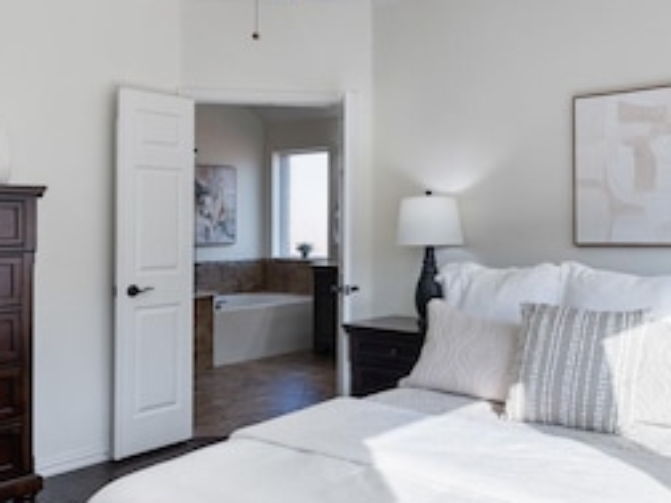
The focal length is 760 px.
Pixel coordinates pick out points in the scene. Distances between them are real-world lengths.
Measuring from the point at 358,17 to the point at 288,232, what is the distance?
4.67 m

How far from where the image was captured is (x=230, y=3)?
4.59 m

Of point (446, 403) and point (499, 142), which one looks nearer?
point (446, 403)

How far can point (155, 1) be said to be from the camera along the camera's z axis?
4552mm

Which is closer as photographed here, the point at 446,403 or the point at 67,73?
the point at 446,403

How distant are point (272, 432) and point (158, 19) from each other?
118 inches

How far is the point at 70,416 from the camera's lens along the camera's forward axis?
4337 millimetres

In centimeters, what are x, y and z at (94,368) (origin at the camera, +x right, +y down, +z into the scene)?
(-124, 62, 443)

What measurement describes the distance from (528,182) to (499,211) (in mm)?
236

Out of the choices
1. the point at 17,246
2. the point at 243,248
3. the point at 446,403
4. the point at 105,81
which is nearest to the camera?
the point at 446,403

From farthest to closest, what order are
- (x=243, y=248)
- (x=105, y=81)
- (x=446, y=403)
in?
(x=243, y=248) > (x=105, y=81) > (x=446, y=403)

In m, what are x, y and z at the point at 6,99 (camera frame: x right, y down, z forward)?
(-1.56, -0.75, 4.05)

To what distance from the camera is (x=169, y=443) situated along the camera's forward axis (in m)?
4.69

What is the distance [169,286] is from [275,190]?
450 cm

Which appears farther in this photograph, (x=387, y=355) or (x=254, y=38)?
(x=254, y=38)

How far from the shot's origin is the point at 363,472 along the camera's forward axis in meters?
1.99

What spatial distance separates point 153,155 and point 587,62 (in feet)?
8.01

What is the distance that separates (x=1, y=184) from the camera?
3626mm

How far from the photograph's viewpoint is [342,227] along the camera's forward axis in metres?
4.54

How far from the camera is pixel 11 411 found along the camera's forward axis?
12.2ft

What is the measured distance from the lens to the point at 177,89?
4.65 m

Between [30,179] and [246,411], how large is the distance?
2.17 metres

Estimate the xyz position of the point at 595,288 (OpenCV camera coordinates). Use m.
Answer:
(1.05, 0.15, 2.95)
